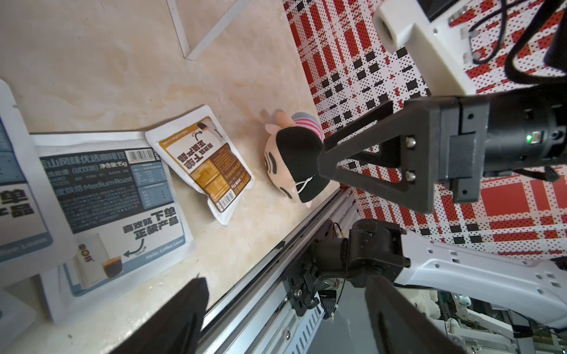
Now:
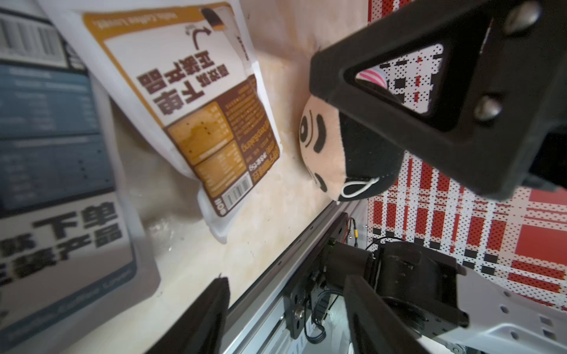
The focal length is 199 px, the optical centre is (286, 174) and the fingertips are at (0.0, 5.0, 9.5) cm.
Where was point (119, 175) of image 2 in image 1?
[174, 196]
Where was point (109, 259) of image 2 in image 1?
[174, 231]
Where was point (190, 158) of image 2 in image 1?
[201, 185]
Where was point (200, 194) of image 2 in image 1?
[208, 201]
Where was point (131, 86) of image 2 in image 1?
[175, 161]
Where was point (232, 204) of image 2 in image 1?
[226, 205]
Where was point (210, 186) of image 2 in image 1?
[212, 196]
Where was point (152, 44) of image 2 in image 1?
[180, 144]
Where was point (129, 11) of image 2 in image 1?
[171, 136]
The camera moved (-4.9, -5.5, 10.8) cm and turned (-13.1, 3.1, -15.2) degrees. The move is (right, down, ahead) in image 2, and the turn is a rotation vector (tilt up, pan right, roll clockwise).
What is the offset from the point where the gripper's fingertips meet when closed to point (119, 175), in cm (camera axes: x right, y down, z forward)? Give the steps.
Match in image 1: (174, 196)
Lens distortion: small
Corrected for the turn = (174, 196) rotated by (13.1, -3.1, 15.2) degrees = (161, 117)
Shift in y = 117 - 175 = -58 px
Pixels from centre = 117 - 174 = -57 px
Depth = (focal length × move down - pixels from centre × move ahead) / shift = (199 × (-5.5) - (-57) × 10.8) / (-58) = (-1094.5 - (-615.6)) / (-58) = -478.9 / (-58) = 8.3 cm
Right of the camera = (x - centre x) × depth / focal length = (119 - 286) × 8.3 / 199 = -7.0 cm
Down from the camera = (y - centre y) × depth / focal length = (175 - 174) × 8.3 / 199 = 0.0 cm
Offset = (right, down, depth) - fingertips = (-7.0, 0.0, 8.3) - (0.0, 5.0, 9.5) = (-7.0, -5.0, -1.2) cm
Between the fingers? no
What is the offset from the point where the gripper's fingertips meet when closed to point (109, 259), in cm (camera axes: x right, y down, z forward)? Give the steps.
Match in image 1: (174, 231)
Lens distortion: small
Corrected for the turn = (174, 231) rotated by (13.1, -3.1, 15.2) degrees = (157, 153)
Shift in y = 153 - 259 = -106 px
Pixels from centre = 153 - 174 = -21 px
Depth = (focal length × move down - pixels from centre × move ahead) / shift = (199 × (-5.5) - (-21) × 10.8) / (-106) = (-1094.5 - (-226.8)) / (-106) = -867.7 / (-106) = 8.2 cm
Right of the camera ≈ -7.3 cm
Down from the camera ≈ 3.3 cm
Offset = (right, down, depth) - fingertips = (-7.3, 3.3, 8.2) - (0.0, 5.0, 9.5) = (-7.3, -1.7, -1.3) cm
Between the fingers? no
